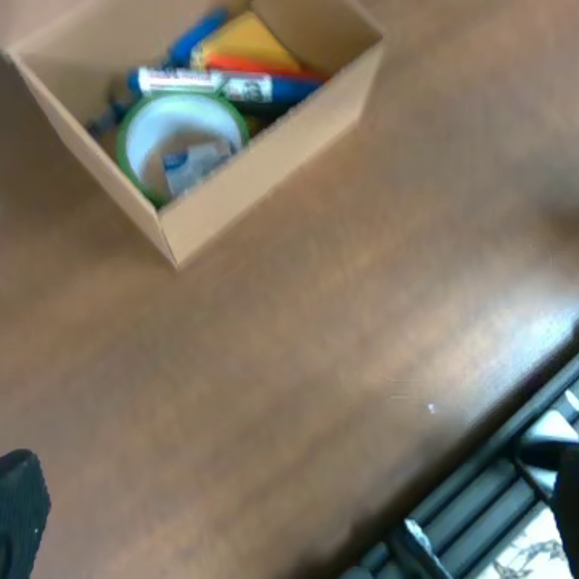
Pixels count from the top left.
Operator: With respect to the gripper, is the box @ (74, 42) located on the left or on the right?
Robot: left
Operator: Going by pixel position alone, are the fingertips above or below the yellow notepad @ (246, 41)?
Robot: below
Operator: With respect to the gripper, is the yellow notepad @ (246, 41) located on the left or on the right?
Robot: left
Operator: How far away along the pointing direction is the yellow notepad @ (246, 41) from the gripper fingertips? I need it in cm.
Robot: 39.1 centimeters
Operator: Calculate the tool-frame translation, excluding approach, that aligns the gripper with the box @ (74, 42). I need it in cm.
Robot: left: 14.6 centimeters; up: 6.9 centimeters
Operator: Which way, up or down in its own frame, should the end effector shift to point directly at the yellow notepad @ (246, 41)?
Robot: up
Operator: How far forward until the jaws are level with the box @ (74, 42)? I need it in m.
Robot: 0.292 meters
